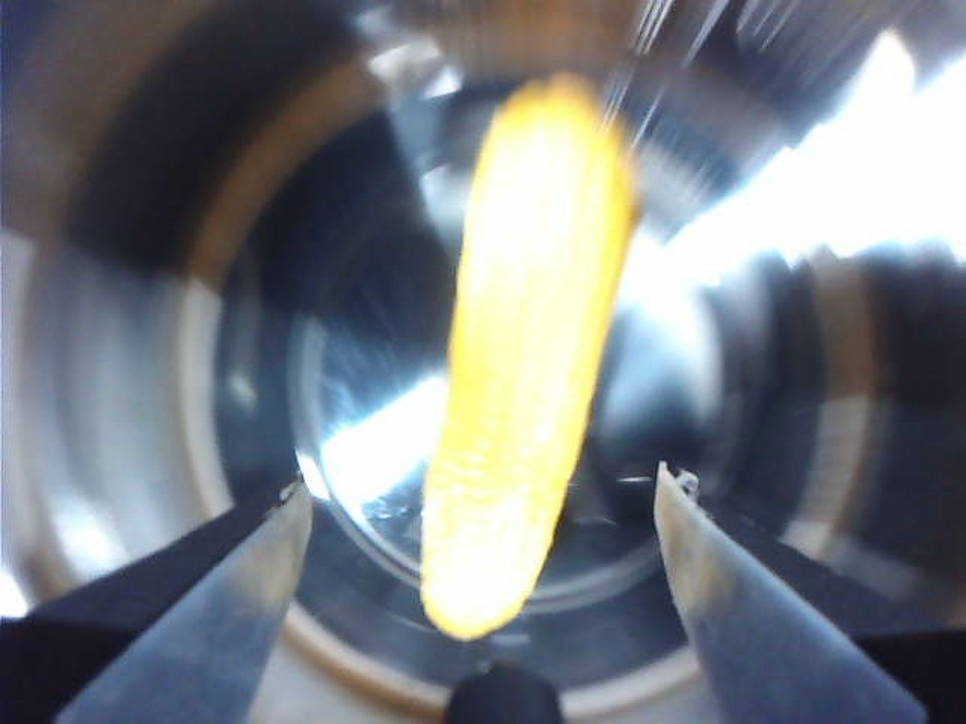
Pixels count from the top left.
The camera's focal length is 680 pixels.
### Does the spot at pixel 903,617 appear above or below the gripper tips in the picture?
The spot at pixel 903,617 appears below the gripper tips in the picture.

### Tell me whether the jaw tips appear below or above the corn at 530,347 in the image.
The jaw tips appear below the corn at 530,347 in the image.

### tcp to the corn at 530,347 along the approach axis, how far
Close to 3.8 cm.

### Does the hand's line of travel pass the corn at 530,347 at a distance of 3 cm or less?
yes

